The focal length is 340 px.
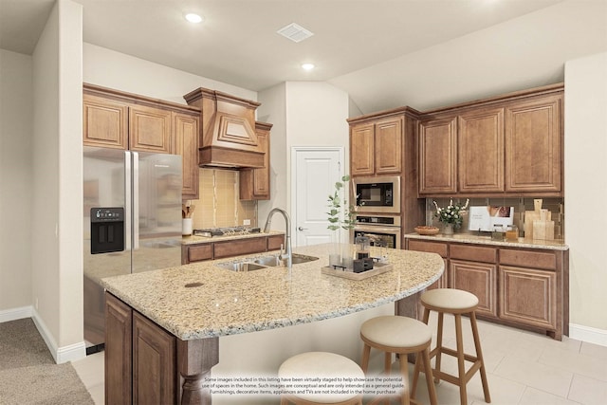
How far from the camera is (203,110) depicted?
13.0 ft

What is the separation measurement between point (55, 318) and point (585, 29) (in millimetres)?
5259

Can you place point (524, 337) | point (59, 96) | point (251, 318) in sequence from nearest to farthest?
1. point (251, 318)
2. point (59, 96)
3. point (524, 337)

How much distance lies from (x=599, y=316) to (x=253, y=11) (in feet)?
13.8

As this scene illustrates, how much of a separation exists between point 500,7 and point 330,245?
2.54 metres

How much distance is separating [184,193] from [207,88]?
1387 mm

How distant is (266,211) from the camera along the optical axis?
491cm

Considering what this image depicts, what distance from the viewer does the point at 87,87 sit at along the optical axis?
307 cm

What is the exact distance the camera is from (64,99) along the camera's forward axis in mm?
2709

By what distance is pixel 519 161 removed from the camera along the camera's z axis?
11.9 feet

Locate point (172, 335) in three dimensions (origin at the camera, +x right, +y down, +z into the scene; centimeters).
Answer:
(-50, 51, 129)

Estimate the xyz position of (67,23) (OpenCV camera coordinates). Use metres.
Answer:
(-1.93, -1.47, 2.74)

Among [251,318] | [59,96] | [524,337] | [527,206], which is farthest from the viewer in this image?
[527,206]

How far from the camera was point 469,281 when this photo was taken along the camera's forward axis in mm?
3670

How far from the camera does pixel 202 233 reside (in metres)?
4.14

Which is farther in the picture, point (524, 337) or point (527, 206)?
point (527, 206)

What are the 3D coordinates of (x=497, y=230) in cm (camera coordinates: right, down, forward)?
(222, 31, 383)

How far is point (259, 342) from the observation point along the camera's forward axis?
5.42 feet

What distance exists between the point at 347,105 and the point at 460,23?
75.1 inches

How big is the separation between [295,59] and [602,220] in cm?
352

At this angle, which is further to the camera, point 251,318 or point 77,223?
point 77,223

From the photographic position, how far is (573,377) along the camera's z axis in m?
2.49
